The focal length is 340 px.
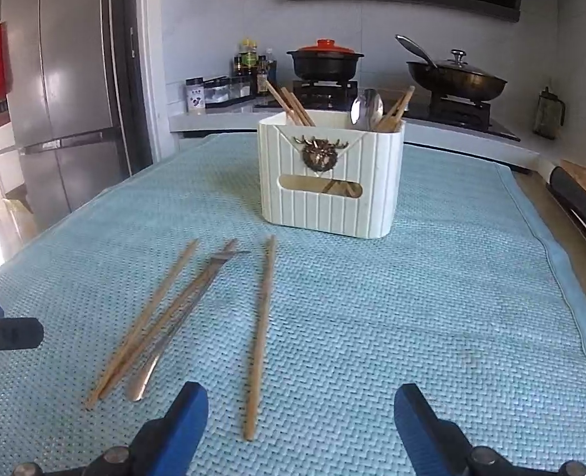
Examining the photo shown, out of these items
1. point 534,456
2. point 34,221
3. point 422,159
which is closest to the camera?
point 534,456

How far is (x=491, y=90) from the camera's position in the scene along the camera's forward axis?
0.809m

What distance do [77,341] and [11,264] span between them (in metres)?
0.262

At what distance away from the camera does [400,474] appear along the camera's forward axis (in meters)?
0.152

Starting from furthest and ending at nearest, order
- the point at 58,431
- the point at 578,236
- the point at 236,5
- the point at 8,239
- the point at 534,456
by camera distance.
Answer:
the point at 8,239 → the point at 236,5 → the point at 578,236 → the point at 58,431 → the point at 534,456

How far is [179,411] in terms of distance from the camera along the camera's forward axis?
87 mm

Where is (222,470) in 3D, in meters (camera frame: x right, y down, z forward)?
(-0.042, 0.130, 0.158)

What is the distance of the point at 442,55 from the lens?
1090 millimetres

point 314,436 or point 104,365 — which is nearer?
point 314,436

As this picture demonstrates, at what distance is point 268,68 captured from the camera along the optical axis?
1257 millimetres

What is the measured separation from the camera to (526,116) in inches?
41.34

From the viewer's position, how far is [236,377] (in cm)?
22.1

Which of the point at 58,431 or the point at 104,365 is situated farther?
the point at 104,365

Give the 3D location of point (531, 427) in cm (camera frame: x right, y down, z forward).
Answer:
(16.6, 12.2, 16.5)

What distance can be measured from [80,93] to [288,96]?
3.084 feet

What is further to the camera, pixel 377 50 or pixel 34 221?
pixel 34 221

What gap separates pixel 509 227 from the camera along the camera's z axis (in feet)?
1.392

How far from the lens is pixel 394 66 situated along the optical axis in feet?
3.874

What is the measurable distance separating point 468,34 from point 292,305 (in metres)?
1.297

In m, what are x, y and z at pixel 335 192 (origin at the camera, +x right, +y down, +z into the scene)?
(0.046, -0.050, 0.371)

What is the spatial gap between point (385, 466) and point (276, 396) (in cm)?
8.5

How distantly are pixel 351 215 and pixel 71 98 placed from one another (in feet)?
3.806

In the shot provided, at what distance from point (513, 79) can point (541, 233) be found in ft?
3.224
